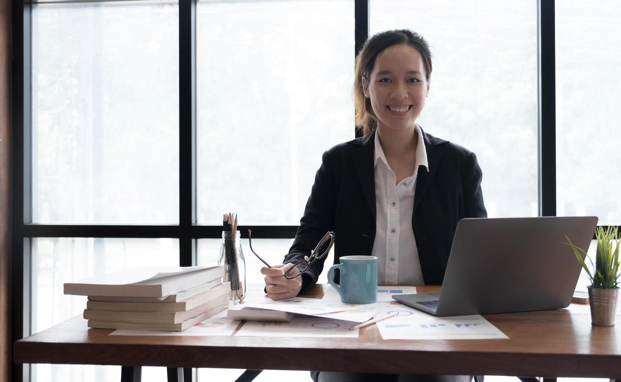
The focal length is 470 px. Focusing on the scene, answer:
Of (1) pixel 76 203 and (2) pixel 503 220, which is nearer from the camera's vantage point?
(2) pixel 503 220

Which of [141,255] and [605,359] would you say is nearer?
[605,359]

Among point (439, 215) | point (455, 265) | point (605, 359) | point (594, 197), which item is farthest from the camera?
point (594, 197)

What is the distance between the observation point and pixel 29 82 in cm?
243

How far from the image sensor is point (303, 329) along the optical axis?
34.6 inches

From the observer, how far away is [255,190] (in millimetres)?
2369

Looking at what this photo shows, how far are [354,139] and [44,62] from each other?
1738 millimetres

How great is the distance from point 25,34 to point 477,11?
2237 mm

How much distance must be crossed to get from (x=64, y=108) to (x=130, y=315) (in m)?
1.90

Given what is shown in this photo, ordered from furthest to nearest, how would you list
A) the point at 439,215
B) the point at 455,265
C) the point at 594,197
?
1. the point at 594,197
2. the point at 439,215
3. the point at 455,265

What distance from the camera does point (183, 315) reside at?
90 cm

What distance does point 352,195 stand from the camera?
63.5 inches

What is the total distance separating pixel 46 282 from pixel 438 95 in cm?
221

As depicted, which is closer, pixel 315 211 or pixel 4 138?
pixel 315 211

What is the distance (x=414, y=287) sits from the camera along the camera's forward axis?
50.6 inches

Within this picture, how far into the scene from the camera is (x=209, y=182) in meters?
2.39

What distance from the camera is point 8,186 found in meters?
2.37

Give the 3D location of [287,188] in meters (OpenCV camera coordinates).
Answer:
(-0.11, -0.01, 2.36)

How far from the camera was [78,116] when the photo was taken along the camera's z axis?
7.97ft

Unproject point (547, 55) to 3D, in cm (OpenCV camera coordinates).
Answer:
(109, -62, 217)

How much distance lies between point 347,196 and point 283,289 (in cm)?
55

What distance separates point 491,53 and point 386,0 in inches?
22.0

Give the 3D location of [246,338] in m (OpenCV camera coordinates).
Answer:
(-0.11, 0.26, 0.83)
